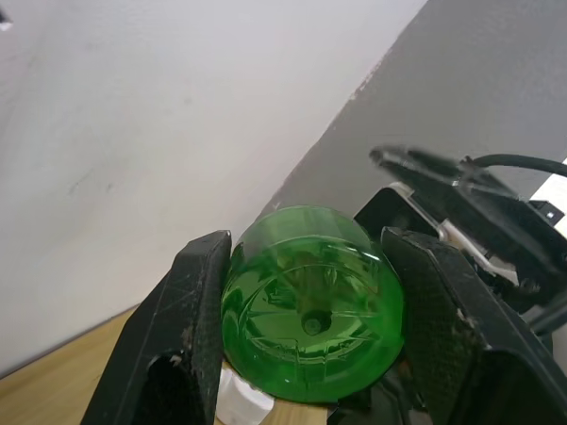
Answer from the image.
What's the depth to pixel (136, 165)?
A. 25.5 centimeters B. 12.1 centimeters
A.
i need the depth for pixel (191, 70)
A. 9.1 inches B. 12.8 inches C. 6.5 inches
A.
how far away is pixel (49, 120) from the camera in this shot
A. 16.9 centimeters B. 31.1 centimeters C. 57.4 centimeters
A.
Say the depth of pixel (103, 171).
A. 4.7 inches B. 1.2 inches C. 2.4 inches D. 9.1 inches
D.
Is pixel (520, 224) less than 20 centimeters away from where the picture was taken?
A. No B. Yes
B.
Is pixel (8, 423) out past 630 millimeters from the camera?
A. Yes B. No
B.
